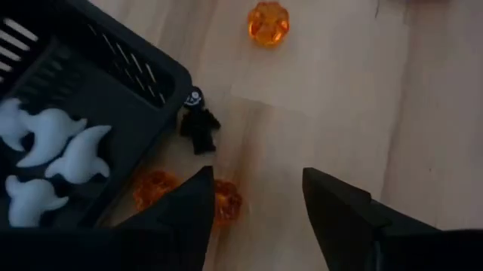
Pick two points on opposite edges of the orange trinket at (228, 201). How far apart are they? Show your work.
True span ~ 2.2 cm
Edge pixels: (227, 225), (229, 181)
Apparent span = sqrt((229 - 227)**2 + (225 - 181)**2) = 44 px
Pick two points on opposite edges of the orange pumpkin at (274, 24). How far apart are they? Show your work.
True span ~ 2.3 cm
Edge pixels: (247, 24), (289, 24)
Apparent span = 289 - 247 = 42 px
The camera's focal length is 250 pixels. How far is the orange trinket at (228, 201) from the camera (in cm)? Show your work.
Distance = focal length * true span / apparent span = 250 * 2.2 / 44 = 12.5 cm
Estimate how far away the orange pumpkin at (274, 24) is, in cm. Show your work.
Distance = focal length * true span / apparent span = 250 * 2.3 / 42 = 13.7 cm
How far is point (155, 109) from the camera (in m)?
0.131
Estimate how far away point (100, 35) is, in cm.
9.1
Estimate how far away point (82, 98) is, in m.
0.130
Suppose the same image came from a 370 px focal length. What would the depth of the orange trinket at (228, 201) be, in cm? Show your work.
Distance = focal length * true span / apparent span = 370 * 2.2 / 44 = 18.5 cm
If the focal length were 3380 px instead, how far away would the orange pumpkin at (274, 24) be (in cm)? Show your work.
Distance = focal length * true span / apparent span = 3380 * 2.3 / 42 = 185.1 cm
